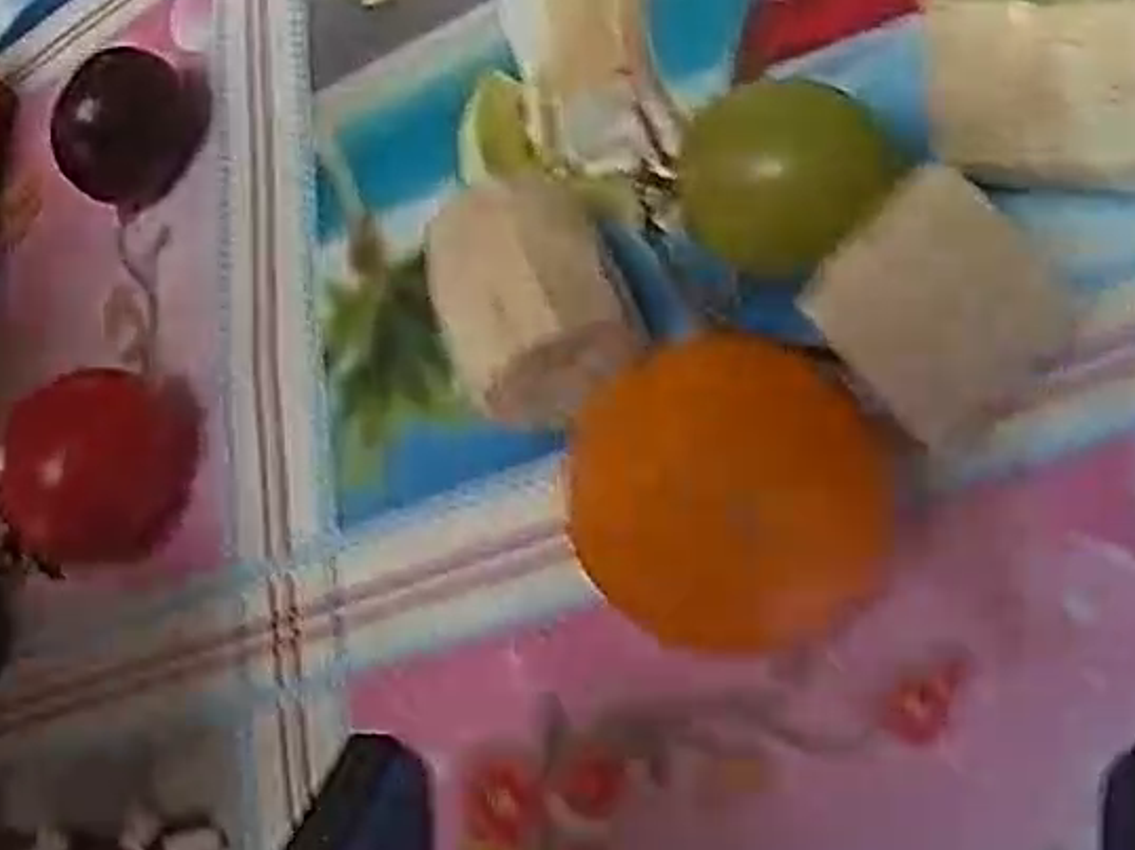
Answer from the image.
Q: what move in the camera's directions, left/right, up/down and forward/back, gets the orange located at <730, 492> to where the green round fruit located at <783, 174> is?
[A] 0.6 centimeters to the right, then 3.7 centimeters down, then 1.9 centimeters forward
[B] 0.6 centimeters to the right, then 3.7 centimeters up, then 1.9 centimeters forward
A: [B]
Q: With an aperture of 5 centimeters, is the gripper too narrow for the orange located at <730, 492>?
[A] No
[B] Yes
A: [A]
